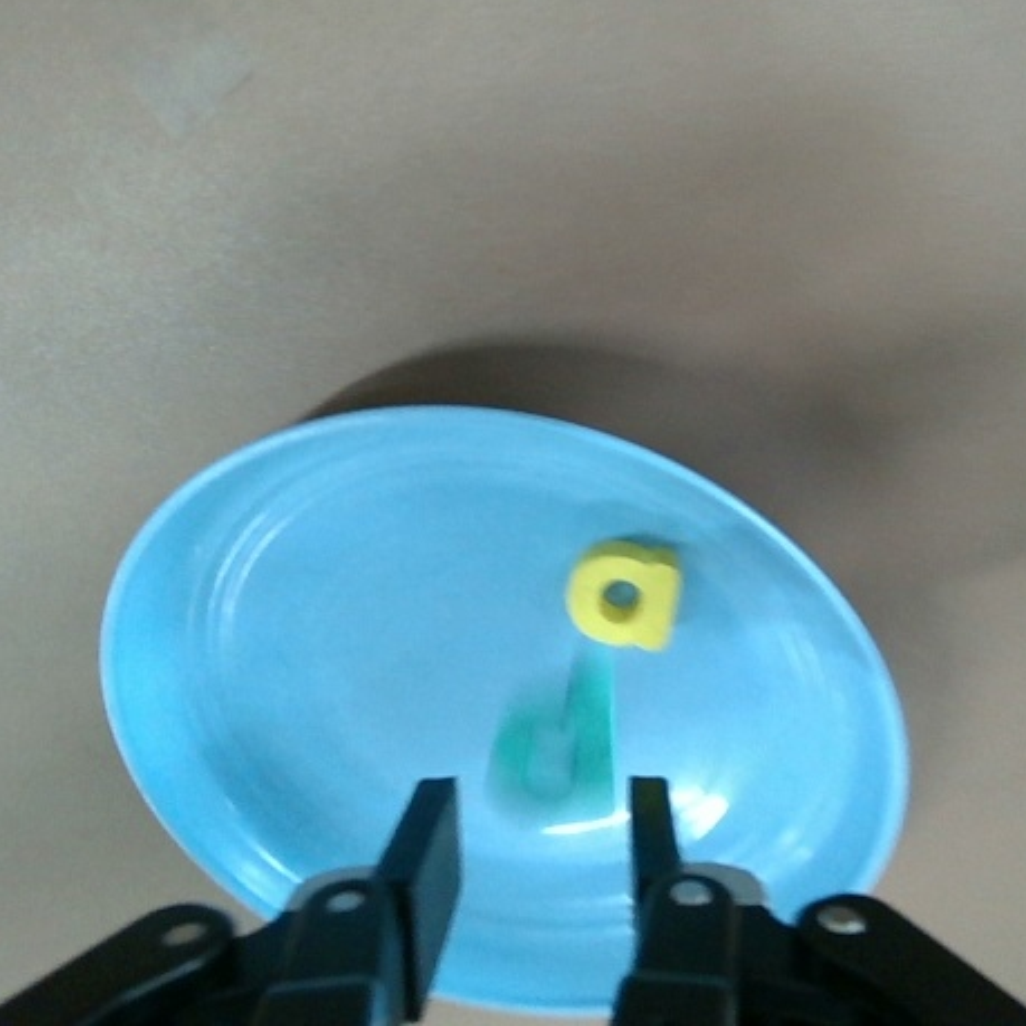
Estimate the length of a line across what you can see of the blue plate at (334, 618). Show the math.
Real size: about 19.1 cm
Opposite edges: (136, 537), (876, 874)
Size in pixels = sqrt((876 - 136)^2 + (874 - 537)^2) = 813 px
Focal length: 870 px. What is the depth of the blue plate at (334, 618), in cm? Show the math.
Depth = focal length * real size / size in pixels = 870 * 19.1 / 813 = 20.4 cm
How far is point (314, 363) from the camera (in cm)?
19.3
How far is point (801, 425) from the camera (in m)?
0.186
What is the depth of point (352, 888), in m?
0.119
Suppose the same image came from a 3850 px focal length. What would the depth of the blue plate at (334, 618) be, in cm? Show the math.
Depth = focal length * real size / size in pixels = 3850 * 19.1 / 813 = 90.4 cm
